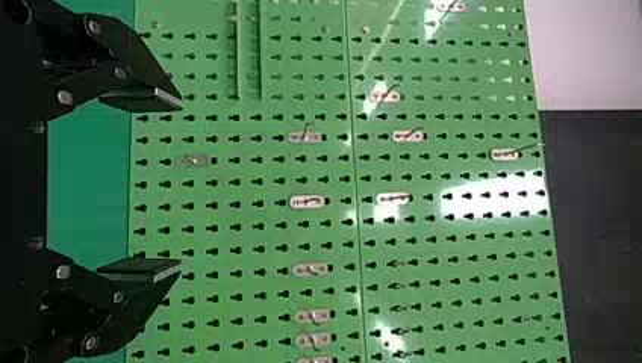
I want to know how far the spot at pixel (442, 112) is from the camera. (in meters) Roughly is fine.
0.89 meters.

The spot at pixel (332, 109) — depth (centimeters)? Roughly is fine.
It's roughly 86 centimeters from the lens.

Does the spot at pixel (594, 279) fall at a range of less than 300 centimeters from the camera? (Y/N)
Y

